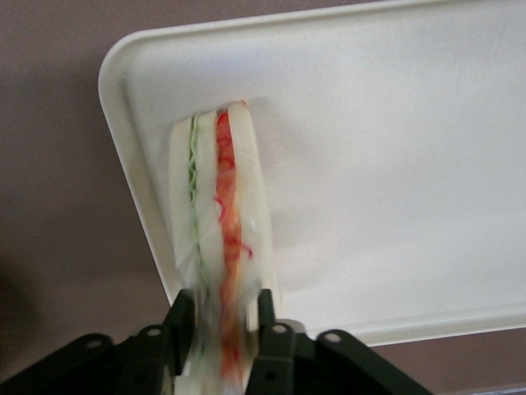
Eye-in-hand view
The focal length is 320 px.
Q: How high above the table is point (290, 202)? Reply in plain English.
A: Its height is 0.0 centimeters.
